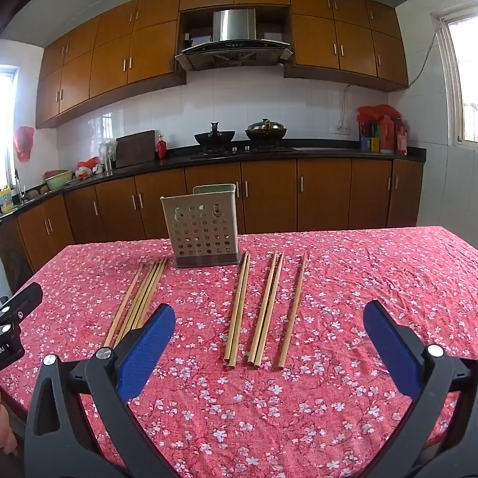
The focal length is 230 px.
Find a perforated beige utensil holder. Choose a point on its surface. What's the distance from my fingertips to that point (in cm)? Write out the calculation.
Where the fingertips would meet: at (271, 301), depth ≈ 12.9 cm
Perforated beige utensil holder: at (201, 223), depth ≈ 39.0 cm
Ahead = object depth - fingertip depth = 39.0 - 12.9 = 26.1 cm
Right of the fingertips ≈ -12.2 cm
Down from the fingertips ≈ -6.4 cm
Total distance = √(ahead² + right² + down²) = √(26.1² + (-12.2)² + (-6.4)²) = 29.5 cm
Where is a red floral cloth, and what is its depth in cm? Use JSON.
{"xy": [318, 417], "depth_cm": 16.3}
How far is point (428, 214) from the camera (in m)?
1.63
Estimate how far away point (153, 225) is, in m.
1.51
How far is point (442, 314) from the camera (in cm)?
25.9
